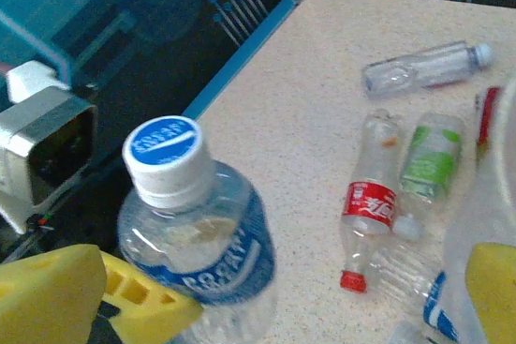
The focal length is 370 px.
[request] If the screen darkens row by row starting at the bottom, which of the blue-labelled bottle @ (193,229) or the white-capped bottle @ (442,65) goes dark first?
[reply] The blue-labelled bottle
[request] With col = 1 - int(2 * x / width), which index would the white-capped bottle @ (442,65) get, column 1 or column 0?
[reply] Column 0
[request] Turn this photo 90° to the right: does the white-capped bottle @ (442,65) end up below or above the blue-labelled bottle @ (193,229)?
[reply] Below
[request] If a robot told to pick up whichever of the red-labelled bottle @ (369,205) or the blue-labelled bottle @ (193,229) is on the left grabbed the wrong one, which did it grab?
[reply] The red-labelled bottle
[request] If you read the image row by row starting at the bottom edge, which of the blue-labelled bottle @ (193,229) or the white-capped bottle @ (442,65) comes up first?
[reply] The blue-labelled bottle
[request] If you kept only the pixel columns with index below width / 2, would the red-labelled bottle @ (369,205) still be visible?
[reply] No
